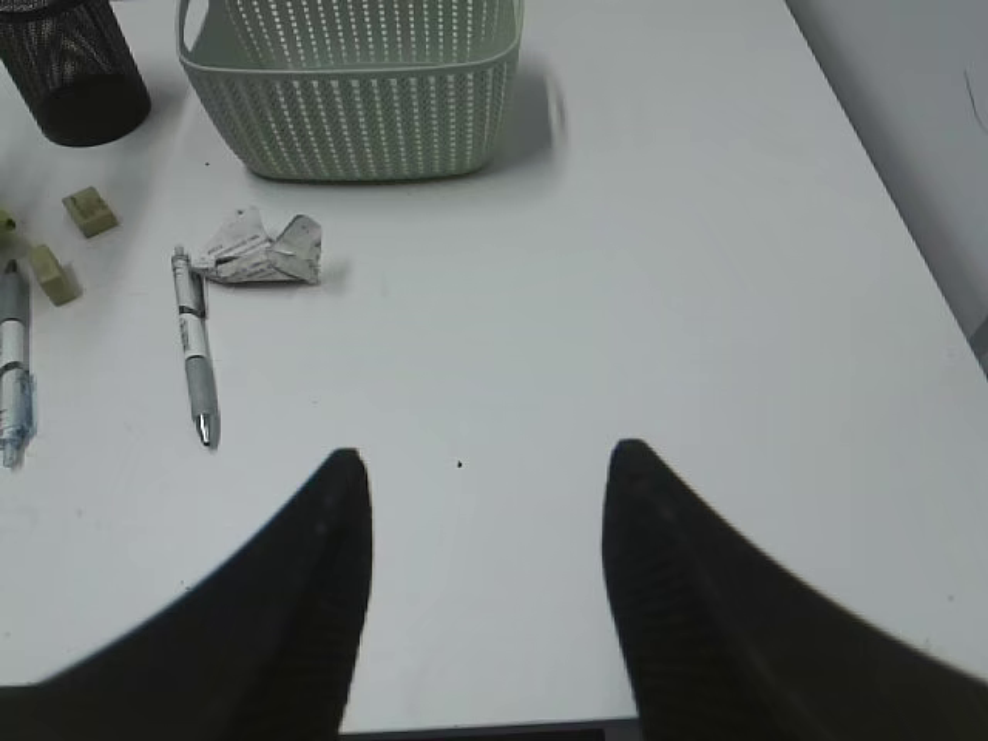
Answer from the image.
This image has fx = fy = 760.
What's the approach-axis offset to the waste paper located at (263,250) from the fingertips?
Roughly 33.1 cm.
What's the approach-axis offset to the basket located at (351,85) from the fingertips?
Roughly 35.6 cm.
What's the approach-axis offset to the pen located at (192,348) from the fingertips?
Roughly 28.4 cm.
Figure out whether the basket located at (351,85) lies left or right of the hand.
Left.
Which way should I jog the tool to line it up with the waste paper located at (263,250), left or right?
Left.
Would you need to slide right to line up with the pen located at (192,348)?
No.
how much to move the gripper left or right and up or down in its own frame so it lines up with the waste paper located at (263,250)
12.7 cm to the left; 6.2 cm down.
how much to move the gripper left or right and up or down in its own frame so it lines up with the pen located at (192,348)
15.8 cm to the left; 10.3 cm down.
